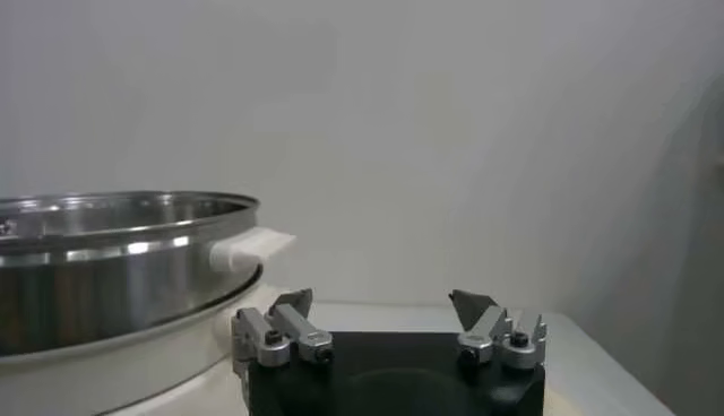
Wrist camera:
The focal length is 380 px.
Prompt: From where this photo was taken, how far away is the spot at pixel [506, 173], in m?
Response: About 0.614 m from the camera.

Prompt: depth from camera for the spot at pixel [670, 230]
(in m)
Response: Looks like 0.619 m.

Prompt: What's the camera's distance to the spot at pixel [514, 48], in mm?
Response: Close to 571 mm.

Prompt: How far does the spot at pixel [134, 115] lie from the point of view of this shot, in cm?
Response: About 62.7 cm from the camera.

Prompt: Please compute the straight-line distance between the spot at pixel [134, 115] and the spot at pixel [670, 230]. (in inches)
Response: Just about 36.1 in.

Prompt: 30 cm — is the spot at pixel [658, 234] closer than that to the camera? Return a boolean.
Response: false

